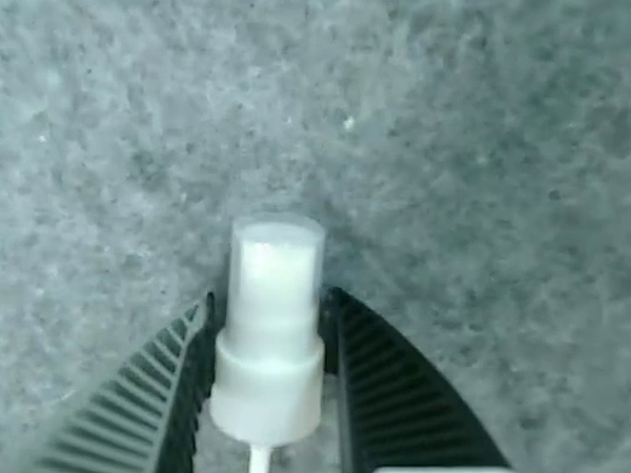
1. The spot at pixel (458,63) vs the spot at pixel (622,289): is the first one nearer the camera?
Yes
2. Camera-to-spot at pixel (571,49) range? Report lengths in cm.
The depth is 10.4 centimetres.
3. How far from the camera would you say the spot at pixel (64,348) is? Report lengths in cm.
It's 11.7 centimetres away.
